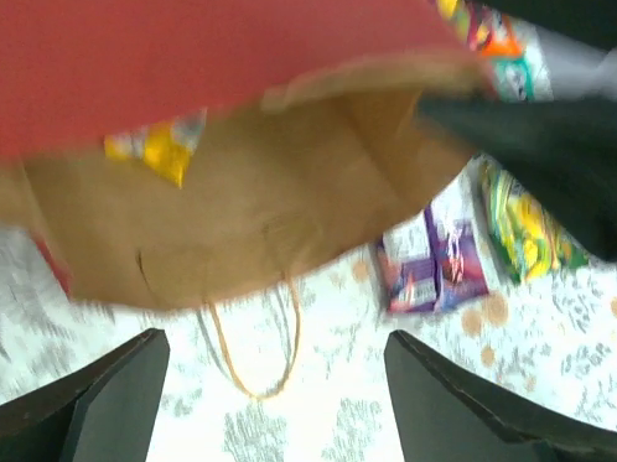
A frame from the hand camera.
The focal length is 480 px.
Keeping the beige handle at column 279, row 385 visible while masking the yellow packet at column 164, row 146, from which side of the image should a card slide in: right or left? Left.
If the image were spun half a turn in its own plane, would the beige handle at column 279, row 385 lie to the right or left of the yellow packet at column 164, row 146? Left.
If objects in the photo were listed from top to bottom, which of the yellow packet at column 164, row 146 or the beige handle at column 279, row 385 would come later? The beige handle.
